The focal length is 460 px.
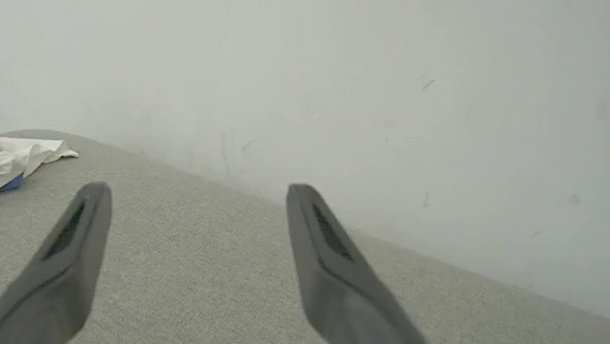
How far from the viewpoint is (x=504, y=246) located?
530mm

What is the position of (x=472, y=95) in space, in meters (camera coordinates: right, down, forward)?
(0.157, -0.074, 0.486)

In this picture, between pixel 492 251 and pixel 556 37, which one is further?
pixel 492 251

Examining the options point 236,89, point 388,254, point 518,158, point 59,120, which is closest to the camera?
point 388,254

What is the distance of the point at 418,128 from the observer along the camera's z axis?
0.519 m

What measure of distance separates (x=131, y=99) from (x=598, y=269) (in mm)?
603

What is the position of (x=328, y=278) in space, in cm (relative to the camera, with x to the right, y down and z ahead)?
(0.4, 1.9, 8.7)

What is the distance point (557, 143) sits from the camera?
0.474m

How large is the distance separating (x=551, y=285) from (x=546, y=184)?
110 mm

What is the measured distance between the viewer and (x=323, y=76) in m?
0.538

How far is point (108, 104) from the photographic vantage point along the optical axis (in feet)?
2.290

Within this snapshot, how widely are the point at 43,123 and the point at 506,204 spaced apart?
747 mm

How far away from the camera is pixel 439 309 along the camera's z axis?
352mm

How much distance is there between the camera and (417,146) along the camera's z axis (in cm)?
52.7

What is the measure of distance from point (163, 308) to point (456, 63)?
14.06 inches

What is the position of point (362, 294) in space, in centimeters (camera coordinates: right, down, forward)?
(0.9, 2.1, 8.2)

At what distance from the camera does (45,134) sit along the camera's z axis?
0.595 meters

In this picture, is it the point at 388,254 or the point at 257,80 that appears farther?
the point at 257,80

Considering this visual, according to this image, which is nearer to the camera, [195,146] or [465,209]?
[465,209]

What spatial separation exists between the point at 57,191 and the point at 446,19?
40.9 centimetres

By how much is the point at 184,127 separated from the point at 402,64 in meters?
0.312

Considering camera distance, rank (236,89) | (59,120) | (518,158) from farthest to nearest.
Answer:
(59,120) → (236,89) → (518,158)

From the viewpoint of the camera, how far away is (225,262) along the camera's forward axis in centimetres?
35.7
